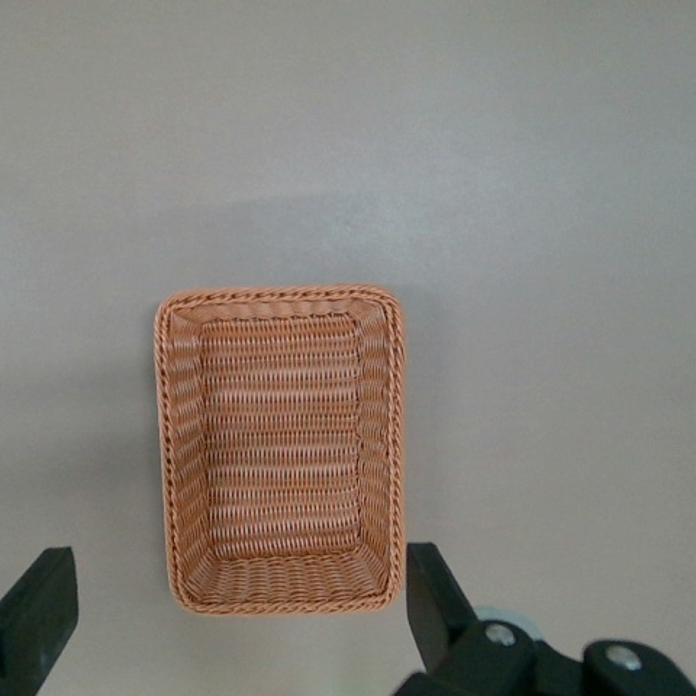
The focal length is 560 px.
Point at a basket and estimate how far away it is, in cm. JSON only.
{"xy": [280, 380], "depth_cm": 60.9}
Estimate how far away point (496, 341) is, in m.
0.602
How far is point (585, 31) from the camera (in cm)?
55.9
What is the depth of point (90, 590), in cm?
64.4
